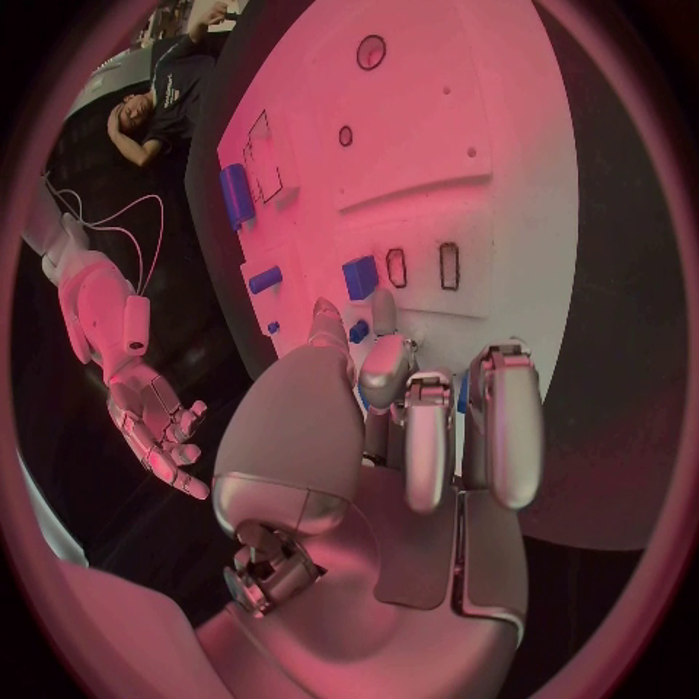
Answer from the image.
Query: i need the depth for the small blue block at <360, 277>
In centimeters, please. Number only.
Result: 12.7
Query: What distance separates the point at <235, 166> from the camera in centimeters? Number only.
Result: 17.5
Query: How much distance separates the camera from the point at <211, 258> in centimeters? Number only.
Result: 39.6
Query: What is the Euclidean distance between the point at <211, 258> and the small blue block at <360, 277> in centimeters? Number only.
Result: 46.7
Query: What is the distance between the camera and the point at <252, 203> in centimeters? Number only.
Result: 20.3
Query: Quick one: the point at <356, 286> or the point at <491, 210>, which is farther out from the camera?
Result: point at <356, 286>
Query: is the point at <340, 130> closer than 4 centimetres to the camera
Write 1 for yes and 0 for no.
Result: 0
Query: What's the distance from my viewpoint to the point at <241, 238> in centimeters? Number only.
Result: 25.7
